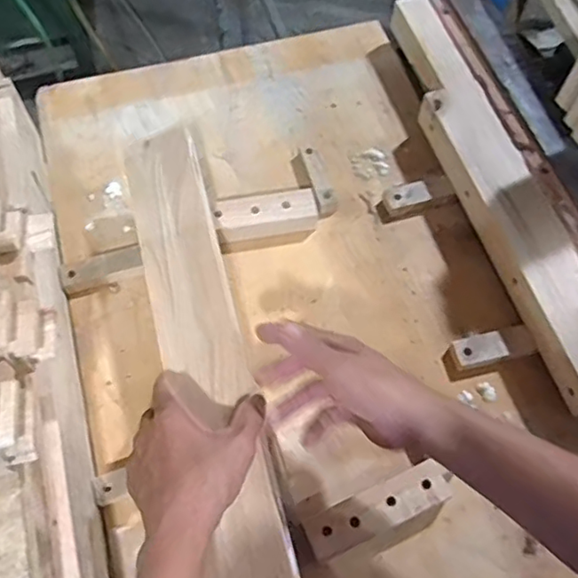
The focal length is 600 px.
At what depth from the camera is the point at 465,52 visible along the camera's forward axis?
0.75 metres

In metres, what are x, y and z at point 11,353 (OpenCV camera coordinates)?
(-0.206, 0.048, 0.447)

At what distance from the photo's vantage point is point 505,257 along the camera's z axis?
0.64 meters

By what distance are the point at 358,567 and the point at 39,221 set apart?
0.42 metres

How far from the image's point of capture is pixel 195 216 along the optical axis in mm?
608

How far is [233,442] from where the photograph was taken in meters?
0.46

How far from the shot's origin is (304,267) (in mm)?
695

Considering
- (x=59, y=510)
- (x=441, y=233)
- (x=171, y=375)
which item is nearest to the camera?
(x=59, y=510)

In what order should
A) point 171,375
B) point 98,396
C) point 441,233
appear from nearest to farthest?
1. point 171,375
2. point 98,396
3. point 441,233

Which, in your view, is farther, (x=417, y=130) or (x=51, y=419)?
(x=417, y=130)

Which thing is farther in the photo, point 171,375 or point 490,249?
point 490,249

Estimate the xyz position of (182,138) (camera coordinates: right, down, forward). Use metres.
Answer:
(-0.113, -0.159, 0.638)

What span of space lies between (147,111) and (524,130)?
1.550ft

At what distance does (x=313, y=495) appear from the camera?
1.868ft

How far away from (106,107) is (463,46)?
46.6 cm

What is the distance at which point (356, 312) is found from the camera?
665 millimetres

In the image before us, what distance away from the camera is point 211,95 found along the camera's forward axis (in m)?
0.81

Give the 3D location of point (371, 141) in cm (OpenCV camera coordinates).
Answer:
(10.8, -19.1, 77.7)

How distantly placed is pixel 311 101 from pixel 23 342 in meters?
0.51

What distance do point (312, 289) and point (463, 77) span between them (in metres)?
0.33

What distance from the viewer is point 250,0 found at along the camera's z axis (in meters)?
1.96

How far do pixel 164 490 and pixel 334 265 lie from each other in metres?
0.34

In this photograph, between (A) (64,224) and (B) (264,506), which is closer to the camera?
(B) (264,506)
